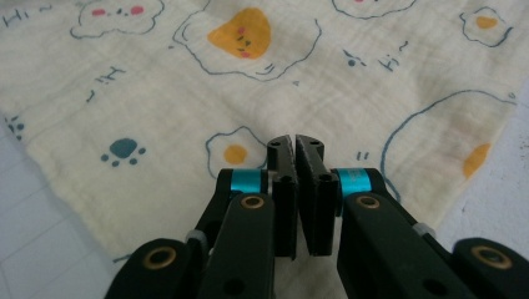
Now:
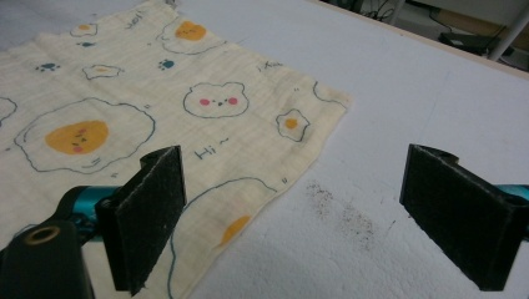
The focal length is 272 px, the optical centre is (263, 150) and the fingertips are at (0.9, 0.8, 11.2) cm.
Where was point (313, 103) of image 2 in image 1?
[508, 1]
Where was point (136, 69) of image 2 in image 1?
out of view
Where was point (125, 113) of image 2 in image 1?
[276, 14]
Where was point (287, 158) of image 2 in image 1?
[496, 70]
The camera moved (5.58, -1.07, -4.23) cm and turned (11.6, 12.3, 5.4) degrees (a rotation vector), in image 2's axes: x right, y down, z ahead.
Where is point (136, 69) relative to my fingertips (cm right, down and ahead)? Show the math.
In image 1: out of view, so can't triangulate
Depth by eye ≈ 24.9 cm
Right of the camera = (x - centre x) · depth / focal length = (136 - 263) · 24.9 / 272 = -11.6 cm
Down from the camera = (y - centre y) · depth / focal length = (69 - 150) · 24.9 / 272 = -7.4 cm
Offset = (right, down, depth) - fingertips = (-11.6, -7.4, 24.9) - (0.9, 0.8, 11.2) = (-12.5, -8.2, 13.7) cm
Between the fingers? no
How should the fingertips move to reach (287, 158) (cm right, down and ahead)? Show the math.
In image 1: (496, 70)
Lens distortion: small
Corrected for the turn = (496, 70) rotated by (-11.6, -12.3, -5.4) degrees = (398, 119)
Shift in x = 398 - 287 = 111 px
Pixels from centre = 398 - 263 = 135 px
Depth = (focal length · move right - pixels from centre · move ahead) / shift = (272 · 5.58 - 135 · (-4.23)) / 111 = (1517.76 - (-571.05)) / 111 = 2088.81 / 111 = 18.8 cm
Right of the camera = (x - centre x) · depth / focal length = (287 - 263) · 18.8 / 272 = 1.7 cm
Down from the camera = (y - centre y) · depth / focal length = (158 - 150) · 18.8 / 272 = 0.6 cm
Offset = (right, down, depth) - fingertips = (1.7, 0.6, 18.8) - (0.9, 0.8, 11.2) = (0.8, -0.2, 7.6) cm
Between the fingers? no
